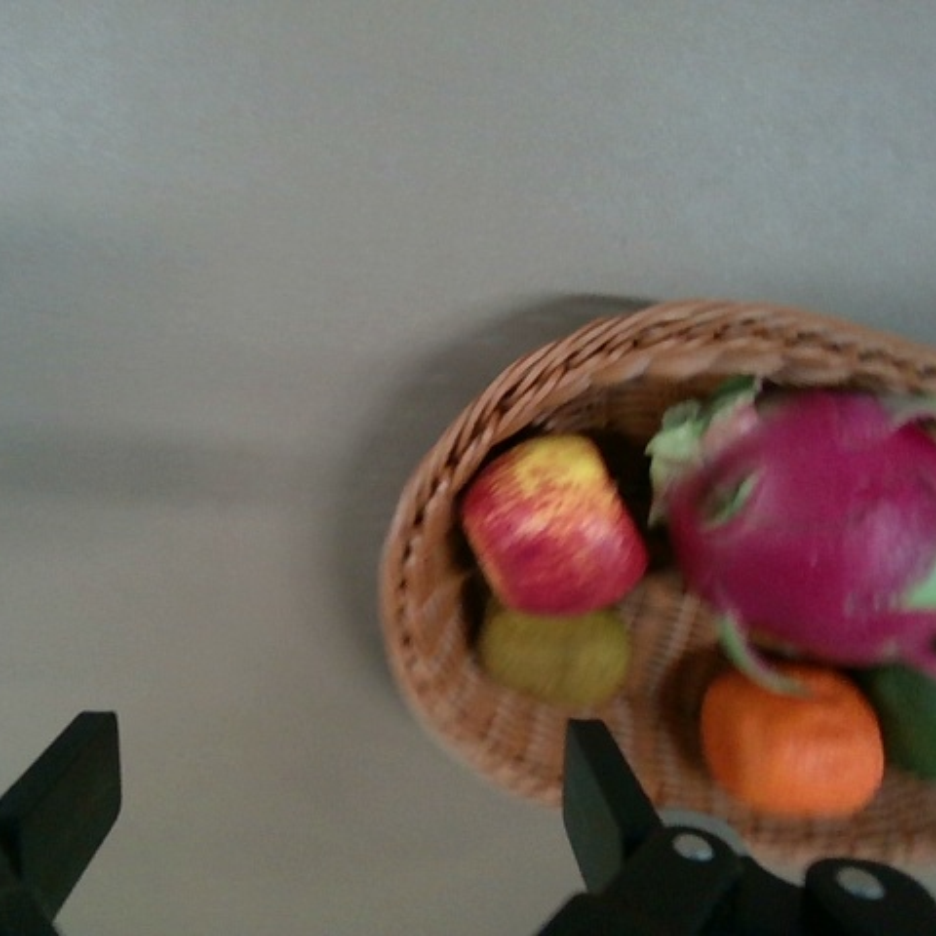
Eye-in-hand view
If someone at the camera is told to take the leftmost of the two, which do they pick, the apple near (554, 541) or the dragon fruit near (837, 537)? The apple
In a list sorted by increasing x-coordinate, would an object exactly at the image centre come after or before the dragon fruit near (837, 537)? Before
Seen from the wrist camera, if a straight sideways move brings the gripper against the apple, which side of the apple, left or right, gets touched? Left
